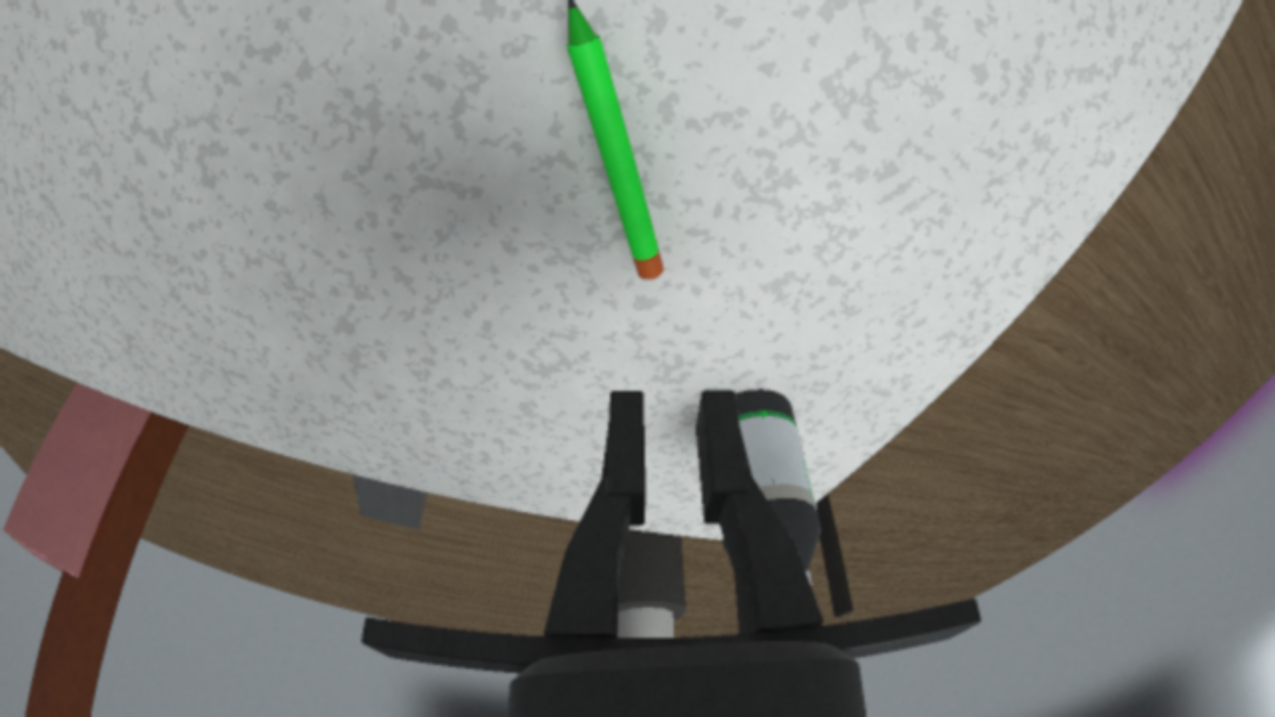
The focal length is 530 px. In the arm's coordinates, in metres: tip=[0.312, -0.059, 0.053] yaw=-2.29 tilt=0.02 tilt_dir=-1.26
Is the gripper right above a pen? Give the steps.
Pen: pixel (612, 142)
Going straight down, the gripper lands at: (654, 212)
Gap right in the picture ~ -0.015 m
Gap up in the picture ~ 0.034 m
Picture right, in the arm's axes = (cos(yaw), sin(yaw)) = (cos(-2.29), sin(-2.29)) = (-0.659, -0.752)
Picture up, in the arm's axes = (-sin(yaw), cos(yaw)) = (0.752, -0.659)
Move = gap right * picture right + gap up * picture up = -0.015 * (-0.659, -0.752) + 0.034 * (0.752, -0.659) = (0.035, -0.011) m
New position = tip + move = (0.312, -0.059) + (0.035, -0.011) = (0.347, -0.070) m
Distance to move = sqrt(0.035**2 + (-0.011)**2) = 0.037 m
Lined up (within 0.02 m)? 0.037 >= 0.02, so no
